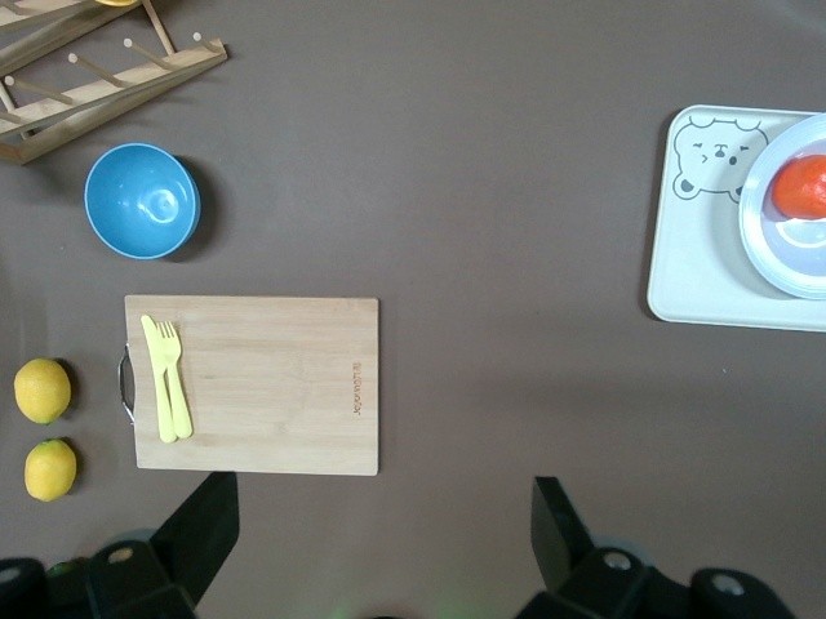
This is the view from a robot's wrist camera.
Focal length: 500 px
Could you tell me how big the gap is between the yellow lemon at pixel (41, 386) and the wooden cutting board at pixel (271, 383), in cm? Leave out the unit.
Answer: 7.4
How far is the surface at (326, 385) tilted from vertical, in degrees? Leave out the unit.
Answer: 89
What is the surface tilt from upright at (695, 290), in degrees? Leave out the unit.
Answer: 89
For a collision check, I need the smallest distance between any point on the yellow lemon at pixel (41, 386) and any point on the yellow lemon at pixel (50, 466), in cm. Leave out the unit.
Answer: 3.3
